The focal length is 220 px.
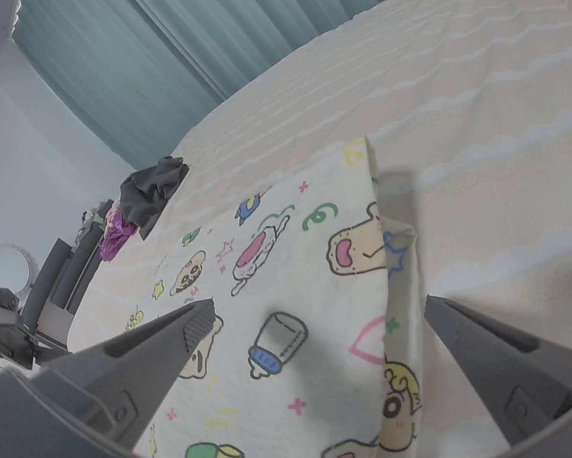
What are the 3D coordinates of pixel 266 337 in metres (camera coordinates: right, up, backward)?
(-0.010, -0.052, -0.105)

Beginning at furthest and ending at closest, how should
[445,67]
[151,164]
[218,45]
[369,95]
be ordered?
[151,164], [218,45], [369,95], [445,67]

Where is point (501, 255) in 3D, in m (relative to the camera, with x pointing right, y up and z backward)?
(0.107, -0.018, -0.083)

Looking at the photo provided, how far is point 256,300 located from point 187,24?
175.2 cm

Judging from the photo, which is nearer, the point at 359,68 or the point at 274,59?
the point at 359,68

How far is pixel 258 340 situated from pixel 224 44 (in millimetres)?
1672

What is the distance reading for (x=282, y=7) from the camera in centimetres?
91.7

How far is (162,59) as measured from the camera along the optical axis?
1260 millimetres

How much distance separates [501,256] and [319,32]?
148.8 centimetres

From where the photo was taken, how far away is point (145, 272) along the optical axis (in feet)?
1.283

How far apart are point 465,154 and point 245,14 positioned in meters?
1.543

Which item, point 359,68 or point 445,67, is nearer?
point 445,67

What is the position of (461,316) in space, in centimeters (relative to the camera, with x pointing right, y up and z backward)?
(6.1, -3.4, -6.5)

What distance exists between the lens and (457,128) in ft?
0.432

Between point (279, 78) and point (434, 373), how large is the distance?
2.690 feet

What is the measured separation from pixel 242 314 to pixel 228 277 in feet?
0.109

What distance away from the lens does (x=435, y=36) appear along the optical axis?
21.3 cm

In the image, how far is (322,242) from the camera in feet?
0.353

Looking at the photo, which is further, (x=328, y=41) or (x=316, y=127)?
(x=328, y=41)

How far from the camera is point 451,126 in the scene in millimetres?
136

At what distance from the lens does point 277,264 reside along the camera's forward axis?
4.79 inches

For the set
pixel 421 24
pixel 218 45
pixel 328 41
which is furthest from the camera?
pixel 218 45

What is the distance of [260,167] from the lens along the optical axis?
1.022 feet
